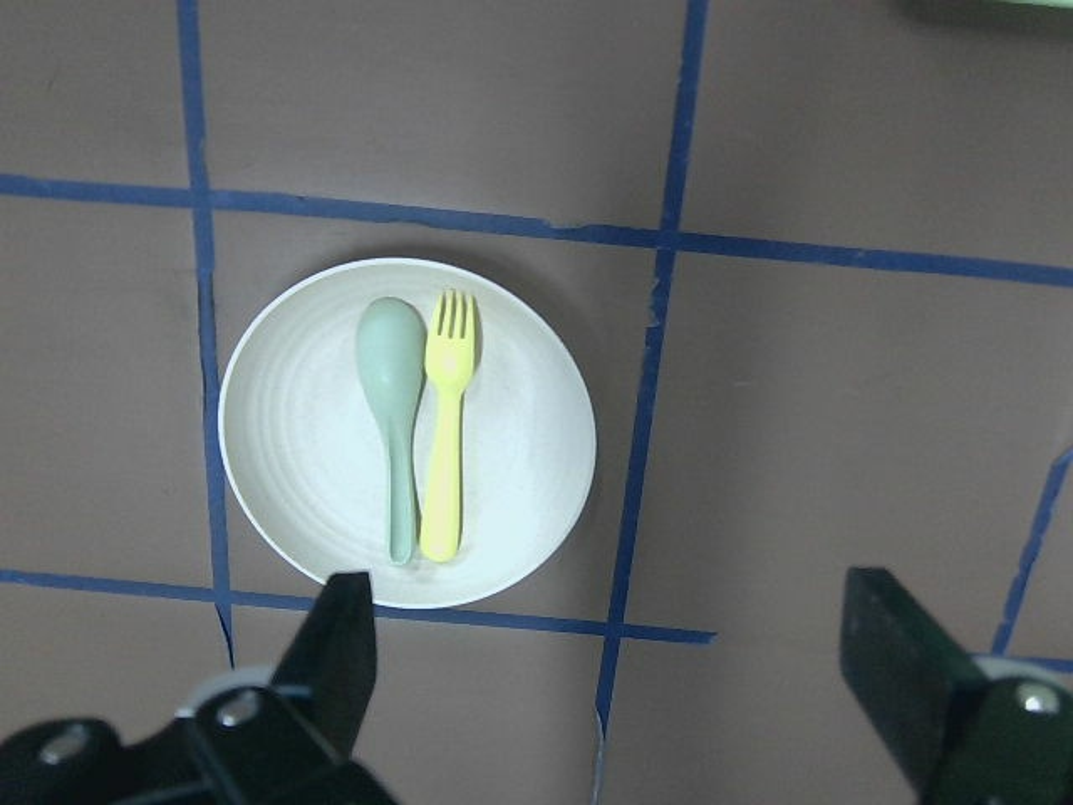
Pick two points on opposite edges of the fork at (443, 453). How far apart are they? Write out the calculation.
Actual span ≈ 15.6 cm
Edges: (434, 560), (458, 290)
Apparent span = sqrt((458 - 434)^2 + (560 - 290)^2) = 271 px
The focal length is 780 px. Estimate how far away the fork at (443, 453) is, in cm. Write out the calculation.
Depth = focal length * actual span / apparent span = 780 * 15.6 / 271 = 44.9 cm
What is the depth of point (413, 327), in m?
0.414
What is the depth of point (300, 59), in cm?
37.8
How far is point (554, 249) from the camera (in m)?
0.408
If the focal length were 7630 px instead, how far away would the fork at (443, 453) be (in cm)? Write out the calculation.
Depth = focal length * actual span / apparent span = 7630 * 15.6 / 271 = 439.2 cm
